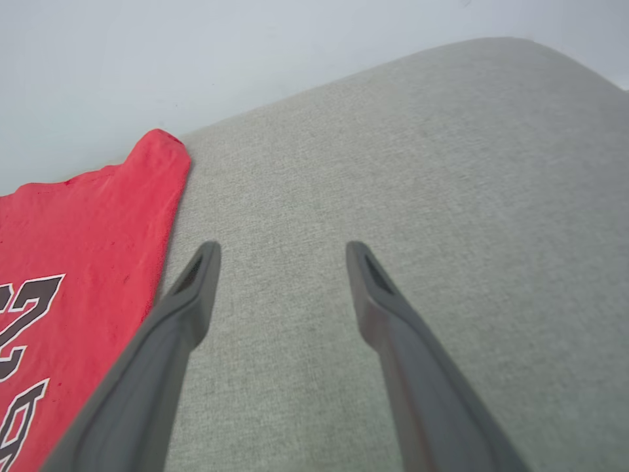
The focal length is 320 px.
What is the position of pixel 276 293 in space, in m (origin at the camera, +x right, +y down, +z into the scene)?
(-0.023, 0.034, 0.192)

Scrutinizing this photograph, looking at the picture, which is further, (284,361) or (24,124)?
(24,124)

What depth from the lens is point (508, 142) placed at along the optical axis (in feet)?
0.776

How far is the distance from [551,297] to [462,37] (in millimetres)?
467

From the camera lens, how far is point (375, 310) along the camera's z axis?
0.084 metres

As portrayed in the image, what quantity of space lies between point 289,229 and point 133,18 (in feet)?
1.248

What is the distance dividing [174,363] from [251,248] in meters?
0.150

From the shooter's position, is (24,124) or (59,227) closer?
(59,227)

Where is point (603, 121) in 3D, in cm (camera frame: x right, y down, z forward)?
(20.6, -8.2, 23.8)

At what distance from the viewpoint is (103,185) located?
309 mm

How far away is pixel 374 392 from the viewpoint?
0.156 metres

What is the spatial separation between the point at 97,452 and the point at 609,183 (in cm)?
27.4

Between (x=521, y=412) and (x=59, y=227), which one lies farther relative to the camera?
(x=59, y=227)

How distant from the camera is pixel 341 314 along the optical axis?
180 mm

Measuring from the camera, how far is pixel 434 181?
0.737 ft

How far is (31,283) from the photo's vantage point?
23.7 cm

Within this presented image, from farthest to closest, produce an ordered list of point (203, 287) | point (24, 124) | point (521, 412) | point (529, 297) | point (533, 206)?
point (24, 124), point (533, 206), point (529, 297), point (521, 412), point (203, 287)

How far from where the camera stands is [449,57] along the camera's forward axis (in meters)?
0.330

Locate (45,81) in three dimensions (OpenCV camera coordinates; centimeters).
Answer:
(-37.9, -21.9, 40.1)

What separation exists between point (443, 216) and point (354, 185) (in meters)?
0.062

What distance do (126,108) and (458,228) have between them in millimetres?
490

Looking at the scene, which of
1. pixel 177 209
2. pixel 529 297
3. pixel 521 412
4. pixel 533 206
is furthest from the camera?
pixel 177 209

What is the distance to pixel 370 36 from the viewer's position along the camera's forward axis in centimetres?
45.9
